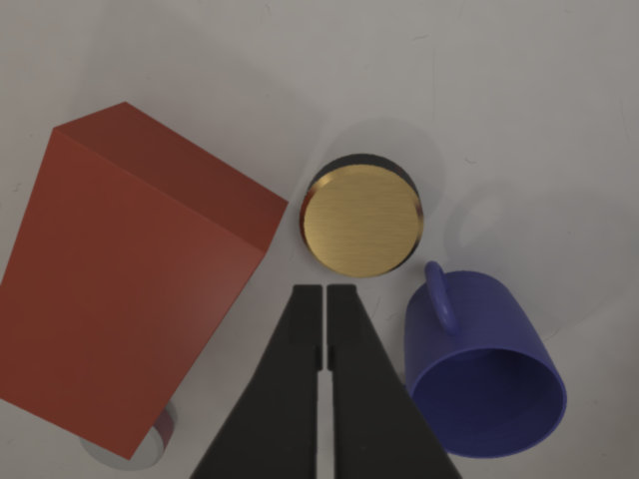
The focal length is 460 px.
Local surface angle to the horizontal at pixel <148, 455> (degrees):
0
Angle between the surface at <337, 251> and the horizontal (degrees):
0
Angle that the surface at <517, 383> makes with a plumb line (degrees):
2
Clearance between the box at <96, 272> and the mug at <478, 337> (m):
0.102
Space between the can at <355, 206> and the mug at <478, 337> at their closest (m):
0.011
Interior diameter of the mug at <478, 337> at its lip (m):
0.092
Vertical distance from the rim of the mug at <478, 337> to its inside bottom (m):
0.091
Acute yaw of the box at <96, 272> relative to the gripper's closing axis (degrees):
57
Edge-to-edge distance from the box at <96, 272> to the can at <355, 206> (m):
0.012
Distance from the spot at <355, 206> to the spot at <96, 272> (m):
0.171
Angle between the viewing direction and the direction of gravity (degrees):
27
